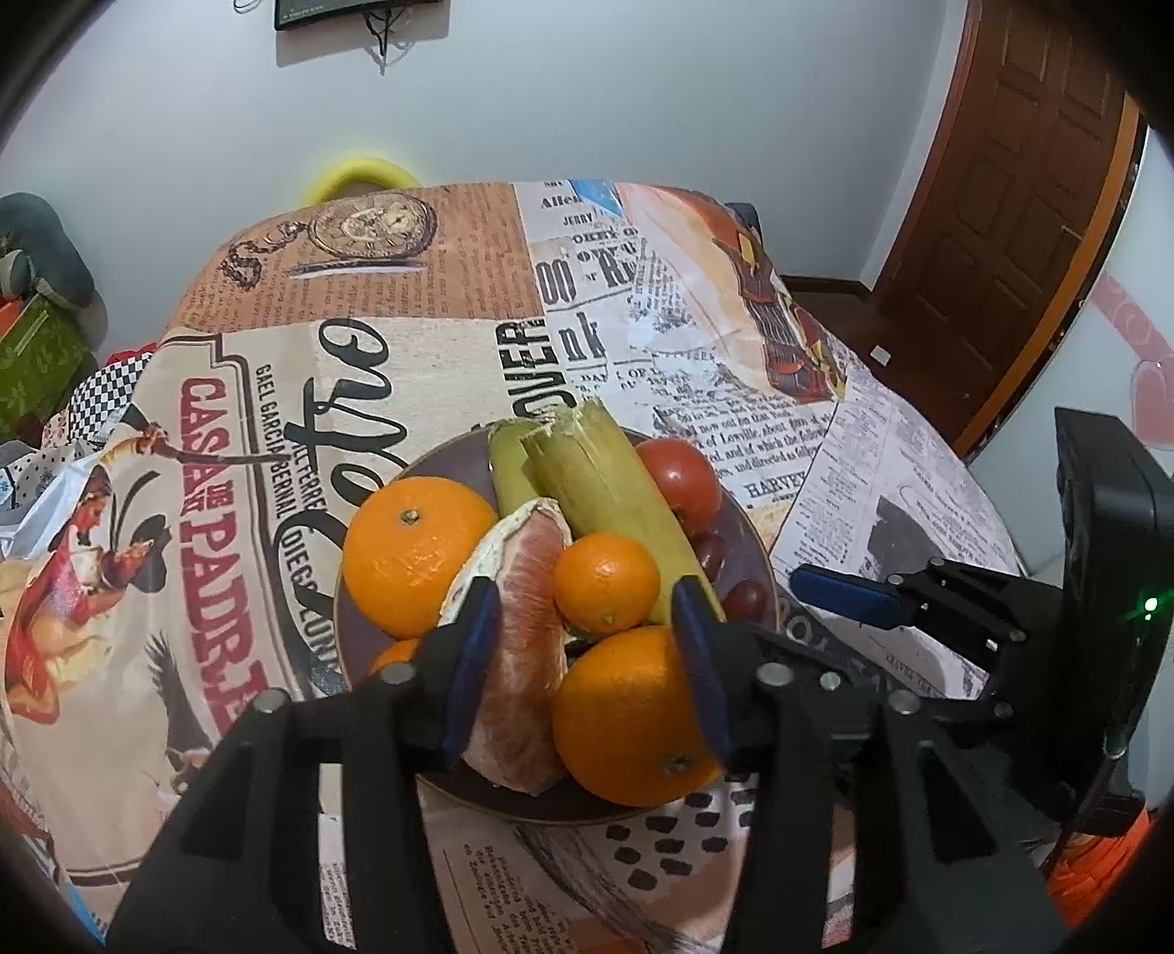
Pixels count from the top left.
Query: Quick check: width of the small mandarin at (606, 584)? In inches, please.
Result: roughly 1.3 in
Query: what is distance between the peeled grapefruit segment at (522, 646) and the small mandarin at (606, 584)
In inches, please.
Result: Somewhere around 1.3 in.
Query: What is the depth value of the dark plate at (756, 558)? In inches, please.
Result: That's 7.8 in.
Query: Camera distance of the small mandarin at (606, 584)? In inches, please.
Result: I'd estimate 5.2 in.
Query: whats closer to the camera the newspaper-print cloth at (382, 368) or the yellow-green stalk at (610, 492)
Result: Going with the yellow-green stalk.
